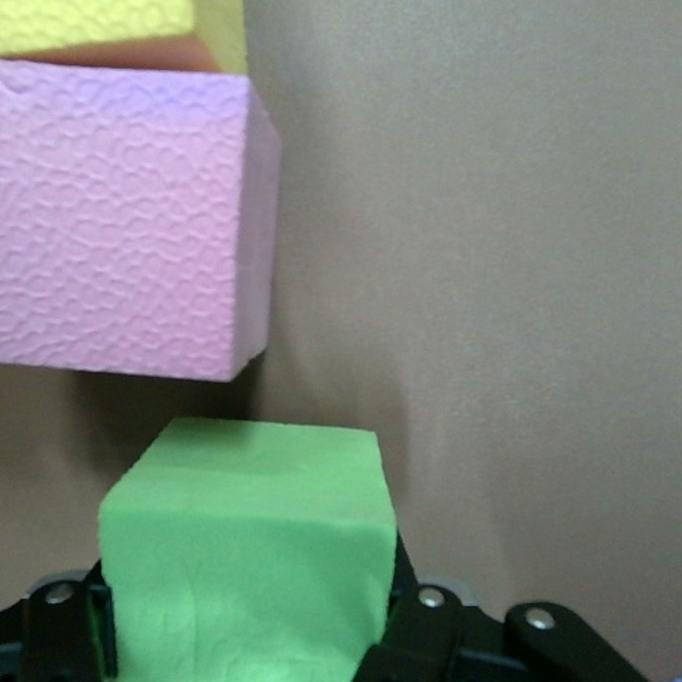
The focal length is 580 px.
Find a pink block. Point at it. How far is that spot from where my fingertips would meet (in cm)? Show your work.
Where the fingertips would meet: pixel (263, 561), depth ≈ 16.4 cm
Pink block: pixel (103, 219), depth ≈ 11.5 cm
Ahead = object depth - fingertip depth = 11.5 - 16.4 = -4.9 cm
Right of the fingertips ≈ -2.9 cm
Down from the fingertips ≈ -8.7 cm
Straight-line distance = √(ahead² + right² + down²) = √((-4.9)² + (-2.9)² + (-8.7)²) = 10.4 cm
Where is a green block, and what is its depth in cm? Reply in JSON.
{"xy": [247, 551], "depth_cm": 11.3}
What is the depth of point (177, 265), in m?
0.116
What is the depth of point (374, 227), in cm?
16.8
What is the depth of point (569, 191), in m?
0.164
